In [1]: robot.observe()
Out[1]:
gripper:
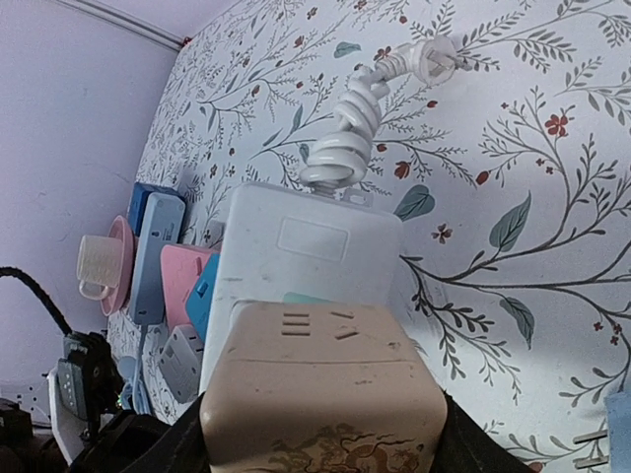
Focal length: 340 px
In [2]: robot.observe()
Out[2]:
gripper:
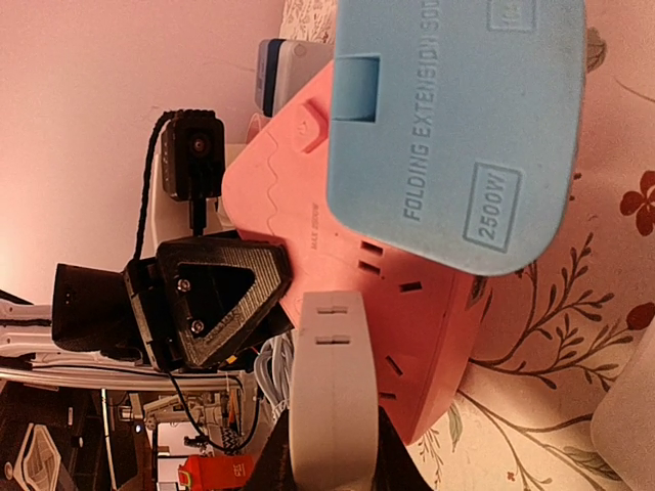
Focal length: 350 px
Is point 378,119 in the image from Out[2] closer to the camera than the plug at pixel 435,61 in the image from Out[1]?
yes
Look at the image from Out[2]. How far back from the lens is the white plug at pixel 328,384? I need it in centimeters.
6.8 cm
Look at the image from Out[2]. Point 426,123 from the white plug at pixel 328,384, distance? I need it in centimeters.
5.5 cm
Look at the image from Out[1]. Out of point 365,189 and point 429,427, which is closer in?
point 429,427
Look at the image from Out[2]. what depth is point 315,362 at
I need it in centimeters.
7.2 cm
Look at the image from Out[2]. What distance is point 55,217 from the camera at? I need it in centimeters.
51.9 cm
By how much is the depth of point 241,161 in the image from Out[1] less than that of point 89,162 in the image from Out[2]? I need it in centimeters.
18.1 cm
